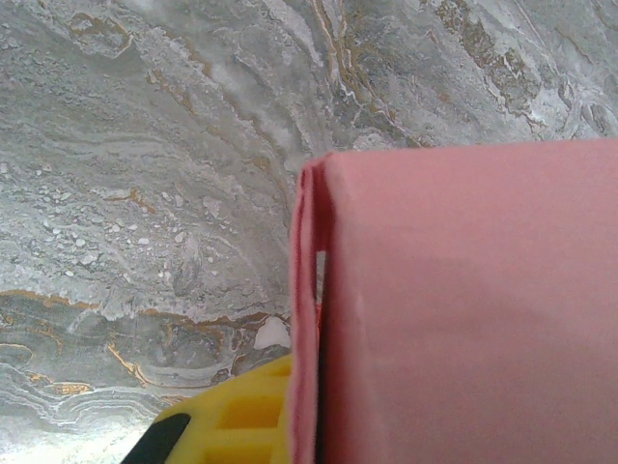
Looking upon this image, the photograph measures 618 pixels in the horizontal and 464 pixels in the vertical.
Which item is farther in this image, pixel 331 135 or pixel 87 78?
pixel 331 135

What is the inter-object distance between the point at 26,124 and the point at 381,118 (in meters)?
0.18

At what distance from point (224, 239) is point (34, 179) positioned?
0.08 metres

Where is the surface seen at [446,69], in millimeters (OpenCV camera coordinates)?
(90, -110, 254)

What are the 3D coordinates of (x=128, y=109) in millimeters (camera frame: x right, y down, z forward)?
(-80, -53, 163)

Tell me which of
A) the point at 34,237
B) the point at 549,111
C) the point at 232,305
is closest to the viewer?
the point at 34,237

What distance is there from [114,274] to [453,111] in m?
0.23

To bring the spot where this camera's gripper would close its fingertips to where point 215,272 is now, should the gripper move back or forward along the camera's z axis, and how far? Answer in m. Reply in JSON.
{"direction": "forward", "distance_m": 0.094}

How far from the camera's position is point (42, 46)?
0.482 feet

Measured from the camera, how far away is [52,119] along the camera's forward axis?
0.493ft

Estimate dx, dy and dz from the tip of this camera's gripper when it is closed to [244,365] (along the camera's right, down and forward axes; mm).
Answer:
(-37, 35, 105)

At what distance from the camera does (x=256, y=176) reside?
194 millimetres

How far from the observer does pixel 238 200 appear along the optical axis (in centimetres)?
19.0

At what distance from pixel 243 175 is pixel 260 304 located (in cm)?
6.8

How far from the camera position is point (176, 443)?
55 mm

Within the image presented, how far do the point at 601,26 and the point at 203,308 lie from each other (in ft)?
1.38

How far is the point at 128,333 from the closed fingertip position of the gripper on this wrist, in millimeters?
115

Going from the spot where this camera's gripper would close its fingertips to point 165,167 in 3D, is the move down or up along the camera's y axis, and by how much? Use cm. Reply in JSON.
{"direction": "up", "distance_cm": 6.5}

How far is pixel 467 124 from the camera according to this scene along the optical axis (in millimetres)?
268

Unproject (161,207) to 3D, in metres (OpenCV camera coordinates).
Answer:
(-0.070, -0.012, 0.173)

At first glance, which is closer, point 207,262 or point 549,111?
point 207,262

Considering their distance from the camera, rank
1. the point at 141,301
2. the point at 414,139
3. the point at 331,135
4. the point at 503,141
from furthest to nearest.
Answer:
the point at 503,141 → the point at 414,139 → the point at 331,135 → the point at 141,301

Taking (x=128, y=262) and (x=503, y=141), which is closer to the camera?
(x=128, y=262)

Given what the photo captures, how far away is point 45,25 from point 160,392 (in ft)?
0.54

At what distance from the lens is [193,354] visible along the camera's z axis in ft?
0.61

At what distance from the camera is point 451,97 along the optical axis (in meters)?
0.26

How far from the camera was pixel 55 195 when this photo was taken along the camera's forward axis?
0.15 meters
